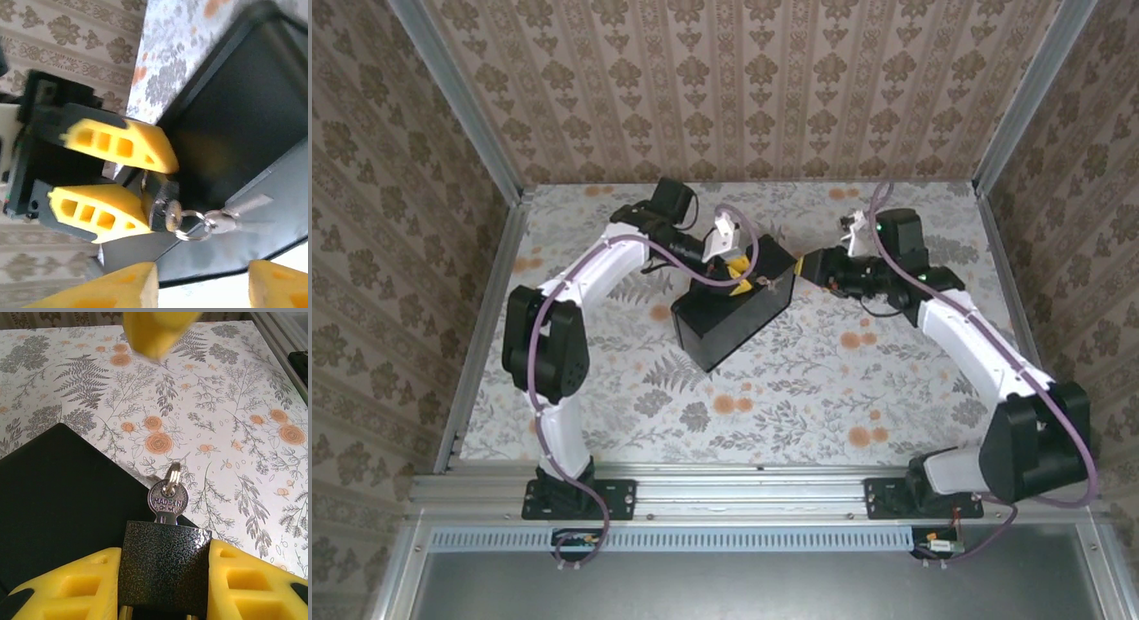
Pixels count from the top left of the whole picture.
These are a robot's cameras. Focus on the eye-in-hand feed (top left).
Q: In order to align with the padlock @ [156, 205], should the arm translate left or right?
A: left
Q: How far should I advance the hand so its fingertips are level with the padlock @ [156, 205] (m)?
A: 0.073
